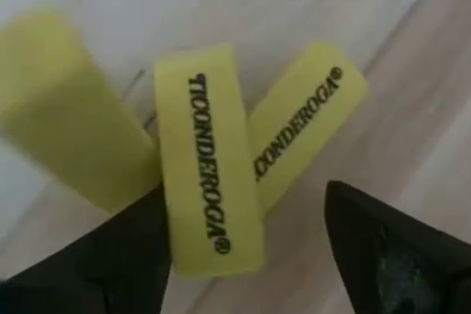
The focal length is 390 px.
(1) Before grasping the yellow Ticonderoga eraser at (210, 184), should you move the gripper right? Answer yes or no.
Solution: no
